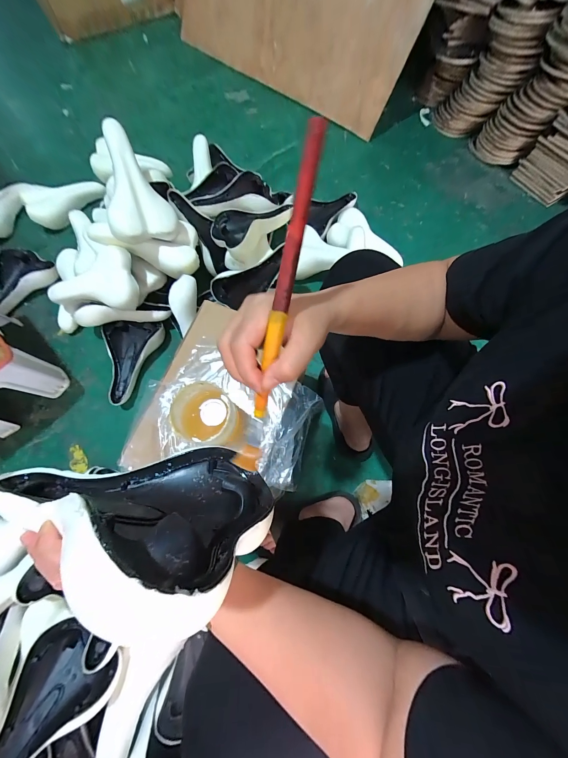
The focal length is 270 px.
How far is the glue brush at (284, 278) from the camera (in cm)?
22.4
